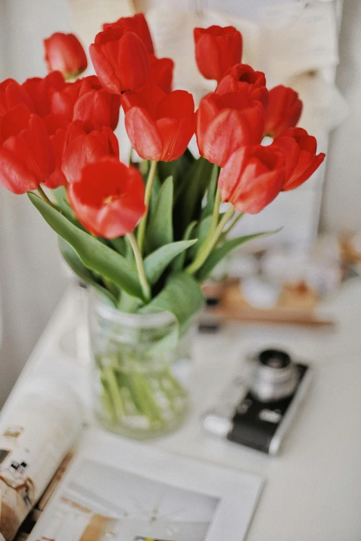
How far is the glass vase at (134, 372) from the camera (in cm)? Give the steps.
Edges: (89, 288), (176, 429)
Physical size ≈ 20.1 cm
Size in the image = √((176 - 89)² + (429 - 288)²) = 166 px
Focal length ≈ 540 px
Distance = focal length · physical size / size in the image = 540 · 20.1 / 166 = 65.4 cm
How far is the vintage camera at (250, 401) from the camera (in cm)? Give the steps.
Edges: (281, 349), (235, 443)
Physical size ≈ 13.3 cm
Size in the image = √((281 - 235)² + (443 - 349)²) = 105 px
Distance = focal length · physical size / size in the image = 540 · 13.3 / 105 = 68.4 cm
